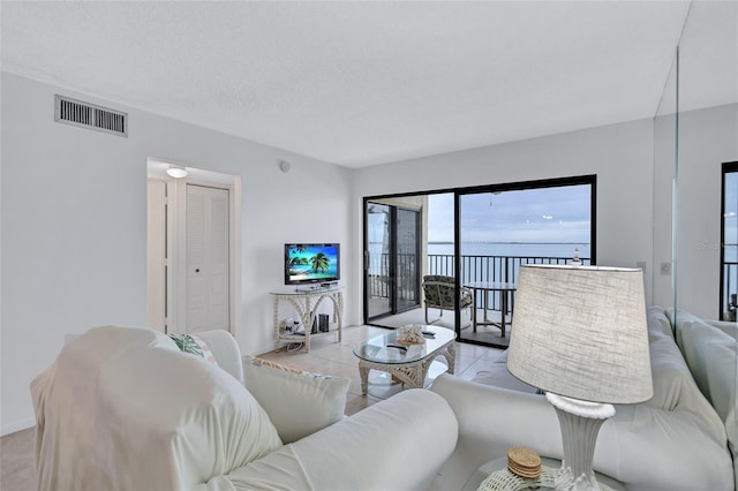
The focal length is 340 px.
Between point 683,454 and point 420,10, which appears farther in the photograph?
point 420,10

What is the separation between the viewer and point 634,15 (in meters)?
1.74

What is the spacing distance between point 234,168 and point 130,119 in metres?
1.02

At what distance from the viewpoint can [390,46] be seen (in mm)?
2014

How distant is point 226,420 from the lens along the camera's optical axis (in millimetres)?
816

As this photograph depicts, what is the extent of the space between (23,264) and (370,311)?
3.98 metres

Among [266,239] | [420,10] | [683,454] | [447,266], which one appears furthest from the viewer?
[447,266]

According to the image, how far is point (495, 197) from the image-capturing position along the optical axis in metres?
4.20

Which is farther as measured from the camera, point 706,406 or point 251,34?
point 251,34

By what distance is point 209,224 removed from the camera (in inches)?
173

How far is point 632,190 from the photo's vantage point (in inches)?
130

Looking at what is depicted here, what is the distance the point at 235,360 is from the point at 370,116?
234cm

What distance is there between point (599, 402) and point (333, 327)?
4.24 m

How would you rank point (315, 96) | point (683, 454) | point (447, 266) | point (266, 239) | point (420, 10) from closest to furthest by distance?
point (683, 454) < point (420, 10) < point (315, 96) < point (266, 239) < point (447, 266)

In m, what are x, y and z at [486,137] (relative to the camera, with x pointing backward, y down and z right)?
(-3.78, -1.20, 1.30)

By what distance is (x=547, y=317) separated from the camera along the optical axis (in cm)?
89

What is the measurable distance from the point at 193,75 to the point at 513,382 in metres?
2.90

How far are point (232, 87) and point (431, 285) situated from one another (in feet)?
11.4

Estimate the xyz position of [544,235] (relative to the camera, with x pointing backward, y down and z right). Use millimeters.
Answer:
(-3973, -114, 2053)

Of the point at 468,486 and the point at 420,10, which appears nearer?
the point at 468,486

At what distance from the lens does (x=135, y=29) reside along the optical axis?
1.86m

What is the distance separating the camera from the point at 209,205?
4.38 meters

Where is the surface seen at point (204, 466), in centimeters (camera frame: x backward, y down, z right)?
(-76, 50, -37)
